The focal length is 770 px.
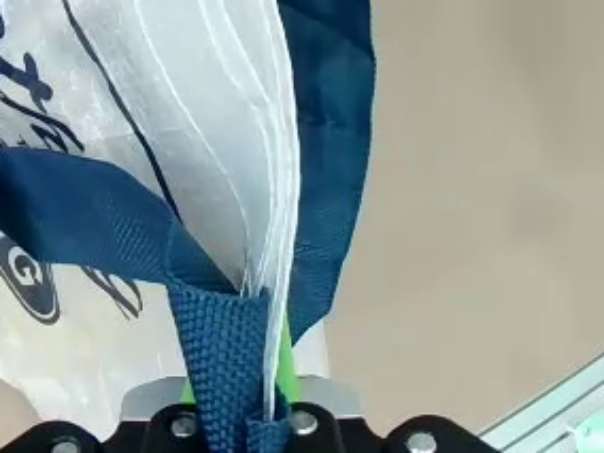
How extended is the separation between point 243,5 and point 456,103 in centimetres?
35.4

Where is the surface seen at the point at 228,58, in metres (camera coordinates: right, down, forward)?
(-0.009, -0.022, 0.097)

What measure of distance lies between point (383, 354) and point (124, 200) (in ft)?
1.16

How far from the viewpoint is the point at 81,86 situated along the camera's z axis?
0.10m

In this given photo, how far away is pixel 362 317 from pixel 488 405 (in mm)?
119

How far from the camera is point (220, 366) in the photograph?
10.7 centimetres

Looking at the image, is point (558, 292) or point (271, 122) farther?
point (558, 292)

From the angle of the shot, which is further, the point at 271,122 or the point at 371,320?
the point at 371,320

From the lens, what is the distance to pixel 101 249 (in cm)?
12.0

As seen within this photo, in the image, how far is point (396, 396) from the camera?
461 mm

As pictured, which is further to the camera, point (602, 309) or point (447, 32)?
point (602, 309)

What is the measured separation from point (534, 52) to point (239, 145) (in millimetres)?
386

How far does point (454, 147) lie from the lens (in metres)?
0.44

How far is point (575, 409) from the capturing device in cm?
69.9

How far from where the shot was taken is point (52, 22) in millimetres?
101

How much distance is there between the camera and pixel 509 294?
0.47 metres

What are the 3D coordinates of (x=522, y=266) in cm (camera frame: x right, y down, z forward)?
(13.8, 2.7, 47.3)

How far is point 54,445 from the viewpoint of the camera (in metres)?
0.11

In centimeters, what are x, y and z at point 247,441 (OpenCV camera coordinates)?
(-0.8, 3.1, 10.8)

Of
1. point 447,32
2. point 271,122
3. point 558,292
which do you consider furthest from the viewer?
point 558,292

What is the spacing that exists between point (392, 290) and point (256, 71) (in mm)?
355

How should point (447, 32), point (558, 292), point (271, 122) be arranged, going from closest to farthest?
point (271, 122), point (447, 32), point (558, 292)

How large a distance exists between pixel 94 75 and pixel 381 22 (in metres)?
0.33
